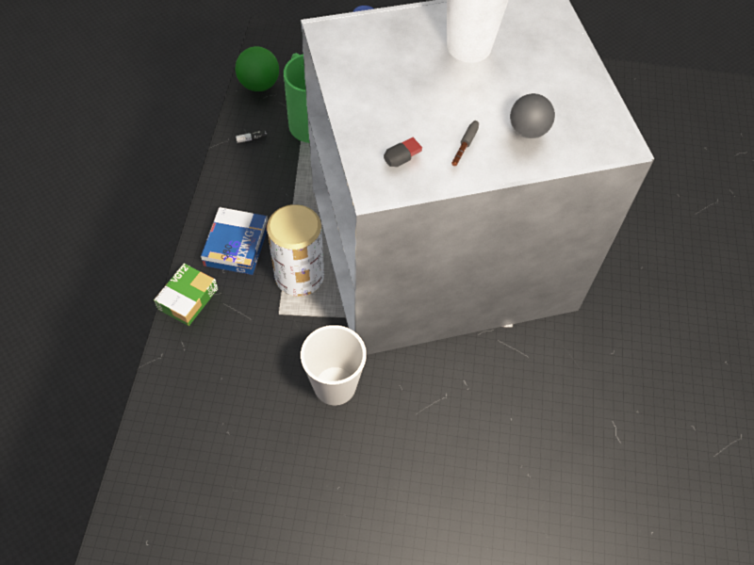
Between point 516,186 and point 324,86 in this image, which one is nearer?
point 516,186

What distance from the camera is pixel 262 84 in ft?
4.00

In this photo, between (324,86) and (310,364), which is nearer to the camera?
(324,86)

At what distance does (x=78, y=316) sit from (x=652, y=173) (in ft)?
4.17

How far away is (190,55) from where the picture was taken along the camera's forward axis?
2245 millimetres

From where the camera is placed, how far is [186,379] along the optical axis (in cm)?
100.2

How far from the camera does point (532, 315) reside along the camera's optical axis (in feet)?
3.43

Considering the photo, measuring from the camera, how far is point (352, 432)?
38.26 inches

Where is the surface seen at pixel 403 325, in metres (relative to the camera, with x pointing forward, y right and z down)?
(0.979, 0.033, 0.052)

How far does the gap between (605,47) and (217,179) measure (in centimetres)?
153.6

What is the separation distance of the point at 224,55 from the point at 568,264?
1.58m

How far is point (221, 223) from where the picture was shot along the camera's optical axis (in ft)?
3.59

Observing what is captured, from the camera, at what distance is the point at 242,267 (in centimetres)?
107.1

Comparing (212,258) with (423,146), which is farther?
(212,258)

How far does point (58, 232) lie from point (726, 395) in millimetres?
1536

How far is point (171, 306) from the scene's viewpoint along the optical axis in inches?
40.37

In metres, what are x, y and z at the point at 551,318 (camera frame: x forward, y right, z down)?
(1.060, 0.231, 0.048)

